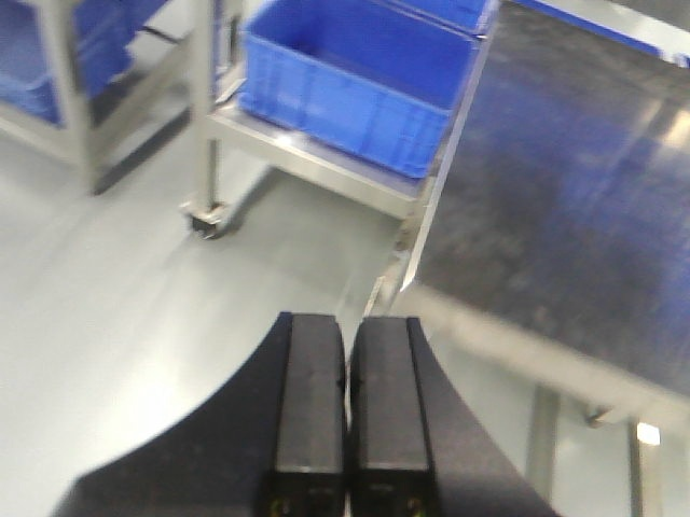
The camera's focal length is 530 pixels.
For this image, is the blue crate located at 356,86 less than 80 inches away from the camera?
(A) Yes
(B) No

A

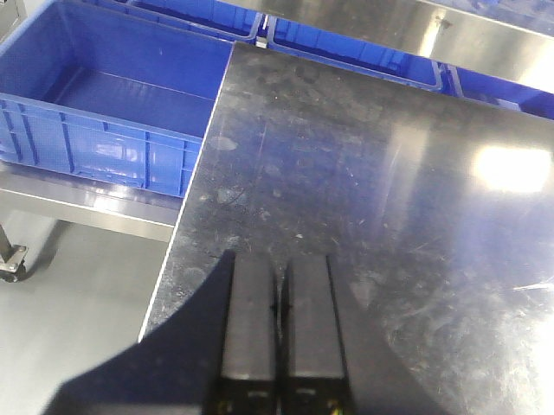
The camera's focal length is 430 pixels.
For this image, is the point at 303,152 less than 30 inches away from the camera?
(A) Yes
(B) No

A

